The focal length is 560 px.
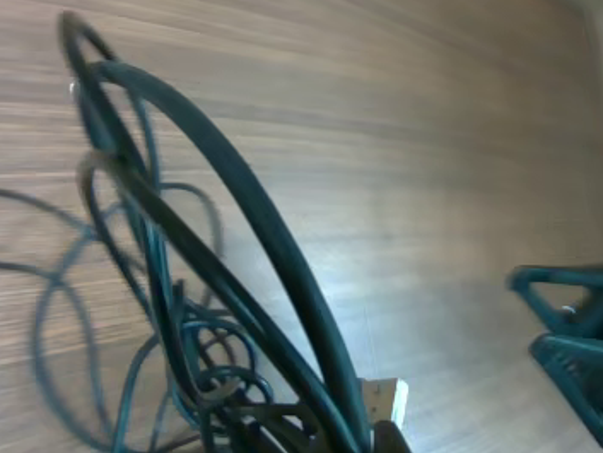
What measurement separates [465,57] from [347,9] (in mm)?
179

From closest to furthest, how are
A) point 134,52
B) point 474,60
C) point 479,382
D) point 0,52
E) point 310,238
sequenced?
point 0,52 < point 134,52 < point 310,238 < point 479,382 < point 474,60

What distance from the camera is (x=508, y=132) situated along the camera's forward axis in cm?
67.1

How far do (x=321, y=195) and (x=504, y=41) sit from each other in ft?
1.25

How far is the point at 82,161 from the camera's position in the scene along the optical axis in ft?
1.20

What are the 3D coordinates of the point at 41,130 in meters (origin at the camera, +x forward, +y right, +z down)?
(0.360, -0.157, -0.058)

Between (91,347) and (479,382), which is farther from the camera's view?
(479,382)

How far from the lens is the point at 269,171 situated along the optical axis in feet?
1.49

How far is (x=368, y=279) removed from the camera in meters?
0.50

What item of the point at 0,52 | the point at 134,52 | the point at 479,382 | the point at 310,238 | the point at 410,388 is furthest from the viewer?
the point at 479,382

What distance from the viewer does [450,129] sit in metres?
0.60

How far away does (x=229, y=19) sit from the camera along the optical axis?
0.45 m

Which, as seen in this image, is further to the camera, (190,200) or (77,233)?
(190,200)

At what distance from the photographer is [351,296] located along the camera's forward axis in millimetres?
488

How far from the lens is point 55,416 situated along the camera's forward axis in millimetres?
341

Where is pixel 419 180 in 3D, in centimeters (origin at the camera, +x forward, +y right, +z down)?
(56.1, 12.1, -4.7)

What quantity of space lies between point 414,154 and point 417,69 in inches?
3.75

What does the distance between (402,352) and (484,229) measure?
19.2 cm

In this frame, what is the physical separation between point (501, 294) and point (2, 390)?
49.5cm

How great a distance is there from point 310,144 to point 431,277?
0.616 ft

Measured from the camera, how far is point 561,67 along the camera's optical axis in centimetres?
77.6

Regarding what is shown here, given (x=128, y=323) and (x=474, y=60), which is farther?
(x=474, y=60)

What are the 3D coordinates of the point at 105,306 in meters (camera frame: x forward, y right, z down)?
(0.367, -0.124, 0.052)
